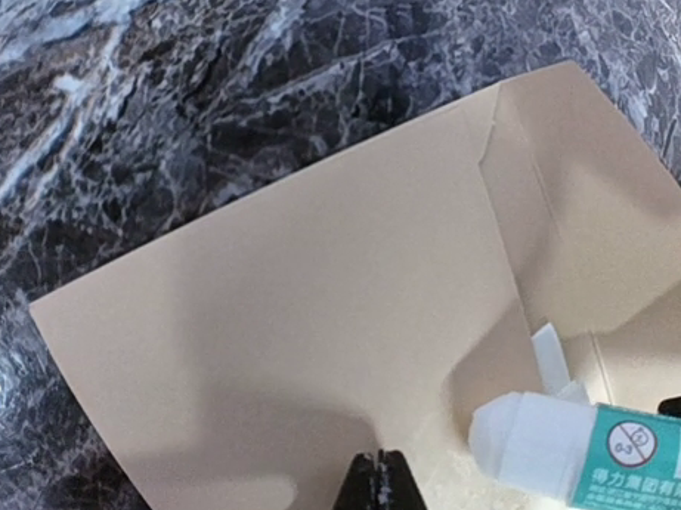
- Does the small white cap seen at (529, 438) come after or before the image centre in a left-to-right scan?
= after
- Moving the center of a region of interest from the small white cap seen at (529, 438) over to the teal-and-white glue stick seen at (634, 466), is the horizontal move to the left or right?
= right
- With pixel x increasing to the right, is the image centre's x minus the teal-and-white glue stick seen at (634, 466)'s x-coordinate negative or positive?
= negative
